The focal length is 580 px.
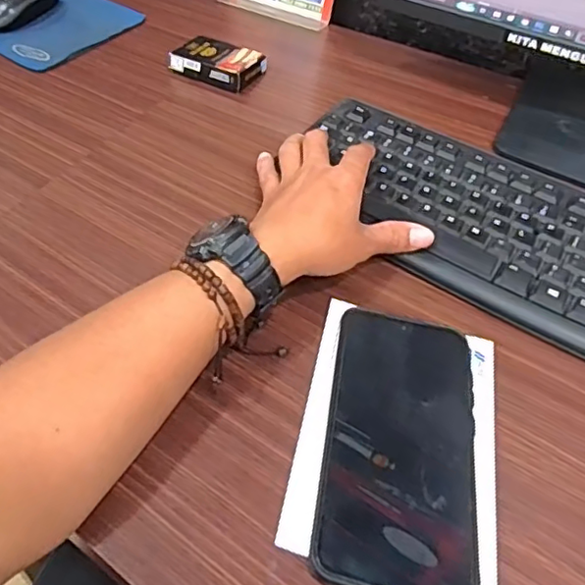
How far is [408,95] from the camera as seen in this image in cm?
62.1

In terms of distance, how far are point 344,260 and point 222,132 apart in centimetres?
22.2

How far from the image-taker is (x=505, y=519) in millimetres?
363

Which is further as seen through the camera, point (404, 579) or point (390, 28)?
point (390, 28)

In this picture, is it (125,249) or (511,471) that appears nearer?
(511,471)

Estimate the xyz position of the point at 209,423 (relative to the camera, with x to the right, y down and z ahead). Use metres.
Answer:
(-0.053, 0.075, 0.372)

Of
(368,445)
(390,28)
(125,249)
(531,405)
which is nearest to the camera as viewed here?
(368,445)

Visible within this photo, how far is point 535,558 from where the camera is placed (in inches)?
13.98

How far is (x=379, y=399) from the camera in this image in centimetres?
37.8

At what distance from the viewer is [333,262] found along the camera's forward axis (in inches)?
15.67

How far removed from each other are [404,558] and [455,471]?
5.5 cm

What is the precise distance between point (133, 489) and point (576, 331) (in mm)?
299

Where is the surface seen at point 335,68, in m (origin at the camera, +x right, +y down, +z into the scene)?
(0.047, -0.258, 0.643)

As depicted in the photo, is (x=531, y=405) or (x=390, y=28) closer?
(x=531, y=405)

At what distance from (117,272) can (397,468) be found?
0.230 metres

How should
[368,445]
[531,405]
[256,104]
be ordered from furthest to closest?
[256,104] → [531,405] → [368,445]

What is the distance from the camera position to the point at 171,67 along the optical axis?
1.943 ft

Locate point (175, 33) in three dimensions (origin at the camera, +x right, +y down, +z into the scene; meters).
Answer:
(-0.146, -0.323, 0.667)

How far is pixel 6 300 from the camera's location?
15.92 inches

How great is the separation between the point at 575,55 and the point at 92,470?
1.670 ft

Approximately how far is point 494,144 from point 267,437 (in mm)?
360

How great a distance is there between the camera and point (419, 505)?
345 millimetres

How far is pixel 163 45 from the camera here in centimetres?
64.6
